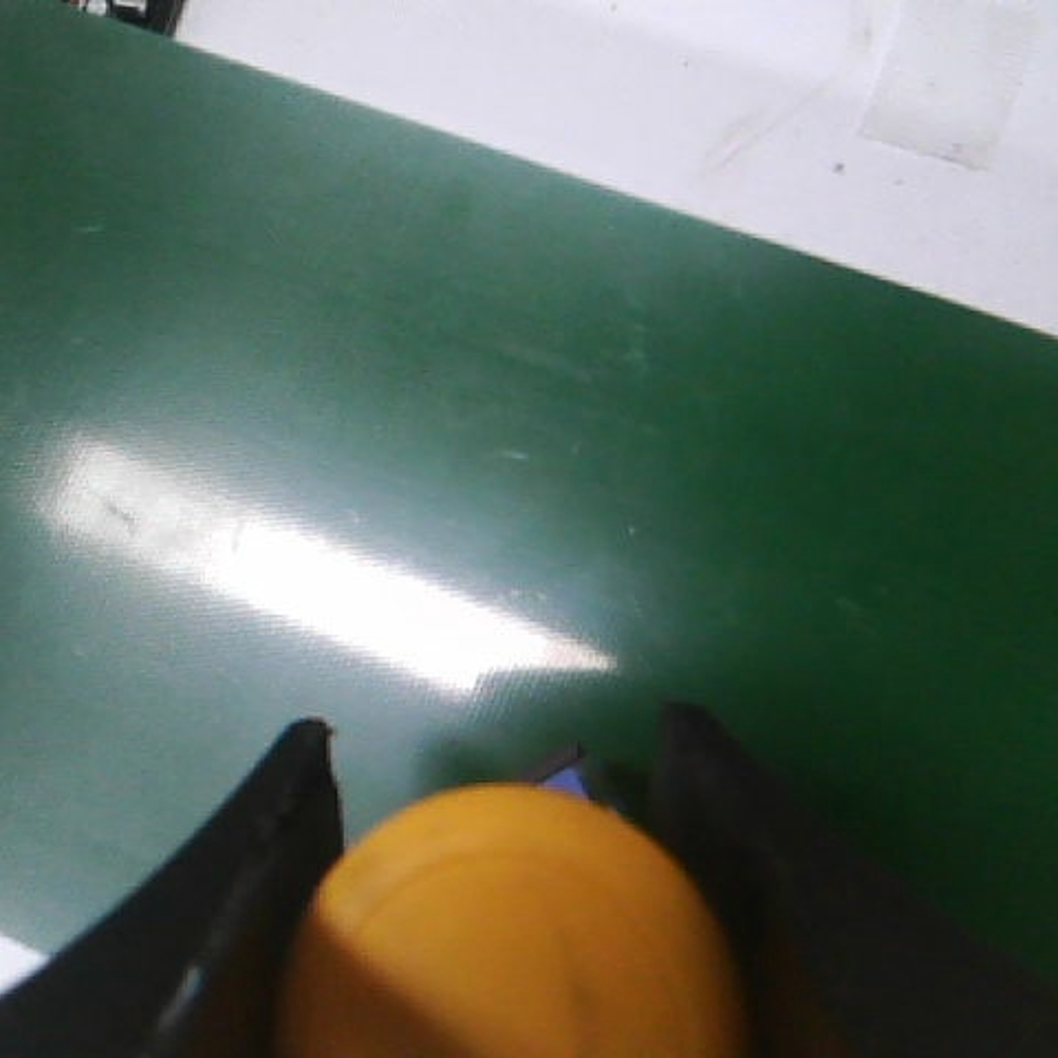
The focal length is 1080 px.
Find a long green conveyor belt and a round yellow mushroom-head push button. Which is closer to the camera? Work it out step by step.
Long green conveyor belt: at (232, 402), depth ~ 18.6 cm
Round yellow mushroom-head push button: at (505, 920), depth ~ 8.5 cm
Compare the depths: 8.5 < 18.6
Closer to the camera: round yellow mushroom-head push button
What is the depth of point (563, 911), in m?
0.09
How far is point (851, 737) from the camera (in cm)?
16.7
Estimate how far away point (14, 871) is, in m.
0.17
